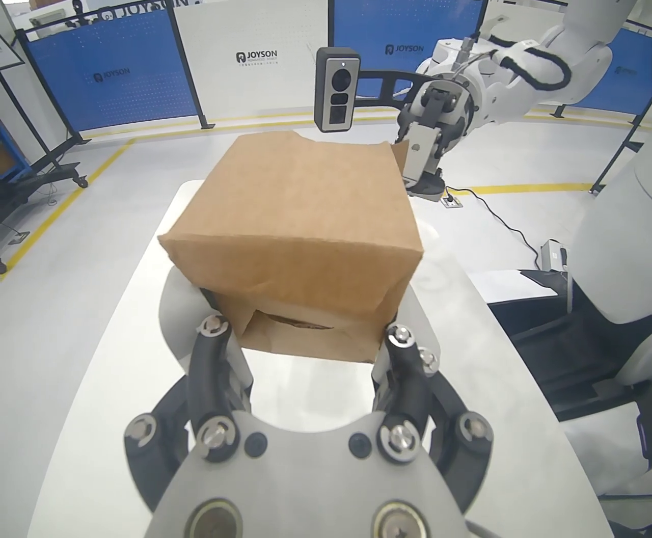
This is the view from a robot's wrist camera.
Need the closer of pixel x=70, y=121 and the carton at pixel x=295, y=204 to the camera.
Answer:
the carton at pixel x=295, y=204
Need the closer of pixel x=526, y=383 and pixel x=461, y=241 to the camera.
Answer:
pixel x=526, y=383
Need the closer of pixel x=471, y=89 and pixel x=283, y=73 to the camera.
Answer:
pixel x=471, y=89
